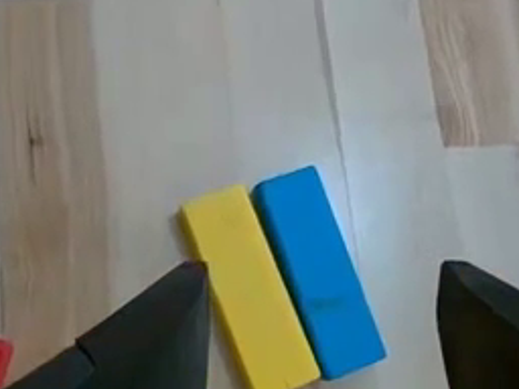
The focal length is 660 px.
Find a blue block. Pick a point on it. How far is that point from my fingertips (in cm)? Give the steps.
Where the fingertips would meet: pixel (322, 291), depth ≈ 10.9 cm
Blue block: pixel (292, 203), depth ≈ 24.1 cm
Ahead = object depth - fingertip depth = 24.1 - 10.9 = 13.2 cm
Right of the fingertips ≈ 0.2 cm
Down from the fingertips ≈ -1.0 cm
Total distance = sqrt(ahead^2 + right^2 + down^2) = sqrt(13.2^2 + 0.2^2 + (-1.0)^2) = 13.2 cm
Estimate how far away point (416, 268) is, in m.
0.26
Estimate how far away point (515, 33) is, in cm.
29.2
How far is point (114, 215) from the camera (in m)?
0.24
